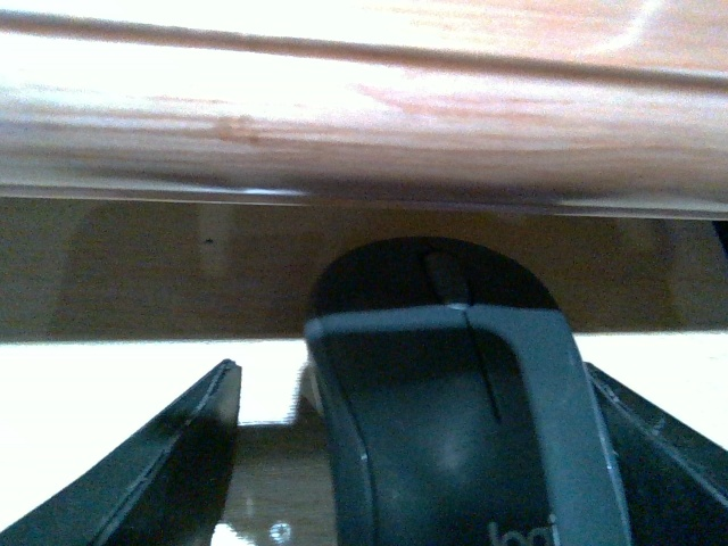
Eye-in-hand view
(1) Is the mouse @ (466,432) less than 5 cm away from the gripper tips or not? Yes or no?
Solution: yes
